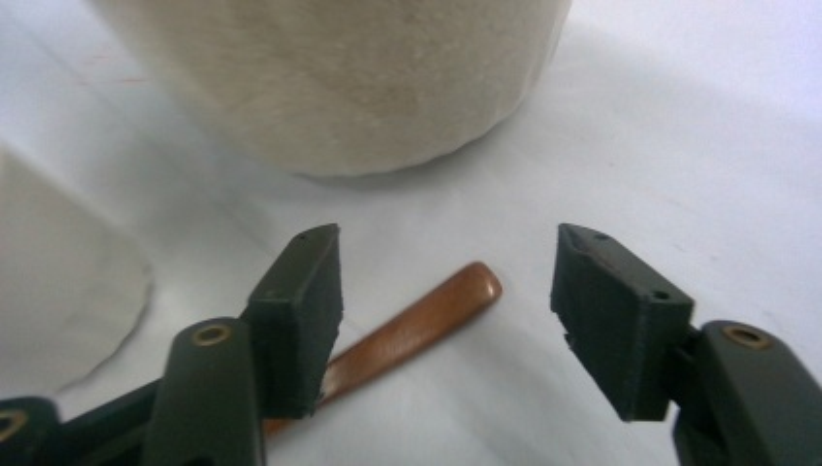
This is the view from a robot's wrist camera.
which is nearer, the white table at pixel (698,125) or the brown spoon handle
brown spoon handle
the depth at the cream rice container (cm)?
11.1
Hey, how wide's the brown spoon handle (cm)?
1.3
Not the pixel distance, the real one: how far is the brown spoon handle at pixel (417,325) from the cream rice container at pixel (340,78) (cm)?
7.8
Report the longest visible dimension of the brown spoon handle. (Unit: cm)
6.7
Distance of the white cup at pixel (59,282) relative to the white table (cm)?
23.0
